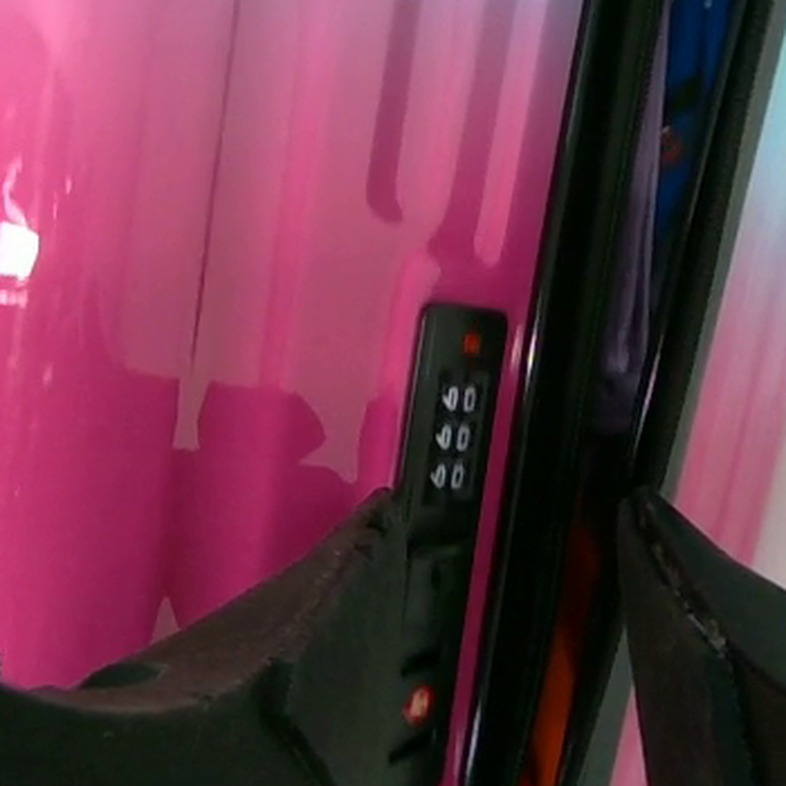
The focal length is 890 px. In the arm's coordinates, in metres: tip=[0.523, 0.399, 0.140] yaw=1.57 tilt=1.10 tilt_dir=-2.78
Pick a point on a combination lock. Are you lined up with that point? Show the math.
Combination lock: pixel (457, 400)
Where the gripper would land if it went straight down: (508, 506)
Error right in the picture: about -0.001 m
Error up in the picture: about 0.017 m
Picture right, in the arm's axes = (cos(yaw), sin(yaw)) = (cos(1.57), sin(1.57)) = (0.001, 1.000)
Picture up, in the arm's axes = (-sin(yaw), cos(yaw)) = (-1.000, 0.001)
Move = error right * picture right + error up * picture up = -0.001 * (0.001, 1.000) + 0.017 * (-1.000, 0.001) = (-0.017, -0.001) m
Goal = tip + move = (0.523, 0.399) + (-0.017, -0.001) = (0.506, 0.398) m
Distance to move = sqrt((-0.017)^2 + (-0.001)^2) = 0.017 m
Lined up (within 0.02 m)? 0.017 < 0.02, so yes
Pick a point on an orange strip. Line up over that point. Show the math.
Orange strip: pixel (558, 701)
Where the gripper would land if it went straight down: (508, 506)
Error right in the picture: about 0.000 m
Error up in the picture: about -0.034 m
Picture right, in the arm's axes = (cos(yaw), sin(yaw)) = (cos(1.57), sin(1.57)) = (0.001, 1.000)
Picture up, in the arm's axes = (-sin(yaw), cos(yaw)) = (-1.000, 0.001)
Move = error right * picture right + error up * picture up = 0.000 * (0.001, 1.000) + (-0.034) * (-1.000, 0.001) = (0.034, 0.000) m
Goal = tip + move = (0.523, 0.399) + (0.034, 0.000) = (0.557, 0.399) m
Distance to move = sqrt(0.034^2 + 0.000^2) = 0.034 m
Lined up before moving (within 0.02 m)? 0.034 >= 0.02, so no
